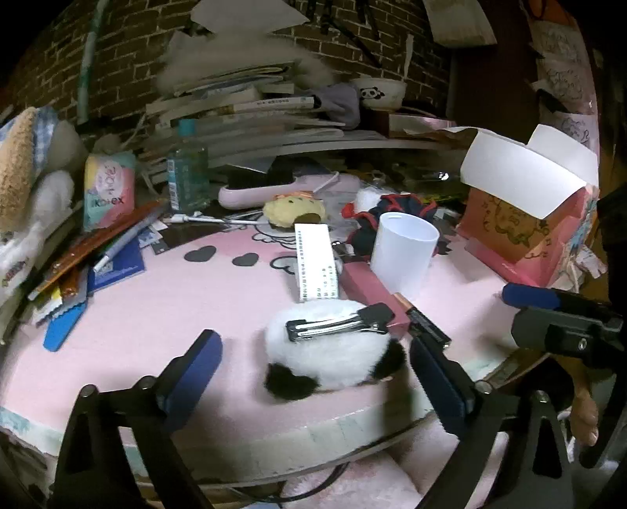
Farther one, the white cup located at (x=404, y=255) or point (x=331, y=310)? the white cup located at (x=404, y=255)
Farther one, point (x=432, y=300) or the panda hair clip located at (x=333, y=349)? point (x=432, y=300)
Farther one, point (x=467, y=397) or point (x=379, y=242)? point (x=379, y=242)
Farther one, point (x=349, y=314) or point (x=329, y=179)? point (x=329, y=179)
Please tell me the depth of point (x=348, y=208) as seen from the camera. 21.0 centimetres
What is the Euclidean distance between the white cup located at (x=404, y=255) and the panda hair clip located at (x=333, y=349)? 7.3 centimetres
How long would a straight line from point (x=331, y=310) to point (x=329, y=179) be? 23.5 centimetres
